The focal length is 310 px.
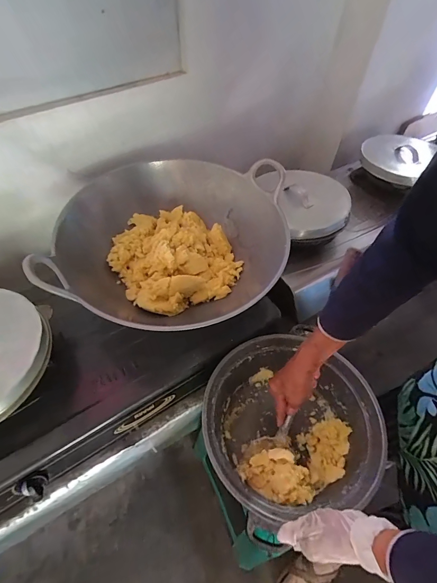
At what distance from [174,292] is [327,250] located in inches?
16.83

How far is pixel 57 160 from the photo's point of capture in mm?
699

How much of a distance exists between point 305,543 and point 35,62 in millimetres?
852

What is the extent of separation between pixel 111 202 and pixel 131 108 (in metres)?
0.24

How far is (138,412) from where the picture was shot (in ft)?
1.97

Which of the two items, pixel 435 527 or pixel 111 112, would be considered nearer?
pixel 435 527

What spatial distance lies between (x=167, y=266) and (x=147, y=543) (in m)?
0.80

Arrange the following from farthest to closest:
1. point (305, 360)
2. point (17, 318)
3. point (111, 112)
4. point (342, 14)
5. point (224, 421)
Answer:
point (342, 14)
point (111, 112)
point (224, 421)
point (17, 318)
point (305, 360)

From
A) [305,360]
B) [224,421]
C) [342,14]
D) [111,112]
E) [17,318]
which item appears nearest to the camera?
[305,360]

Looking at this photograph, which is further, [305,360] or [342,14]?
[342,14]

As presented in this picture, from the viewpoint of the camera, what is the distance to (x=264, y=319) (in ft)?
2.25

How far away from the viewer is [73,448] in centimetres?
54.6

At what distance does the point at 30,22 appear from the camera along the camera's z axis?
43.2 cm

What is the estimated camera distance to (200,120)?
2.865ft

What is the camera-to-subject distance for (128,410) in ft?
1.89

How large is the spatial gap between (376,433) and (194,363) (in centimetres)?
35.0

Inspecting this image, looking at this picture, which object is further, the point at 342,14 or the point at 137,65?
the point at 342,14

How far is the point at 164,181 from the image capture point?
2.410 ft

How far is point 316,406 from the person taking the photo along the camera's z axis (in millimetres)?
664

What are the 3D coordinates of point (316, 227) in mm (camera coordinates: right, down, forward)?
(220, -145, 708)

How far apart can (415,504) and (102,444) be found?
0.57 metres

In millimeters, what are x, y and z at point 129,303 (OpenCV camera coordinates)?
(-172, 24, 606)

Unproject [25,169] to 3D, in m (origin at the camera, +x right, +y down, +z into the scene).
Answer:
(-0.412, -0.262, 0.671)
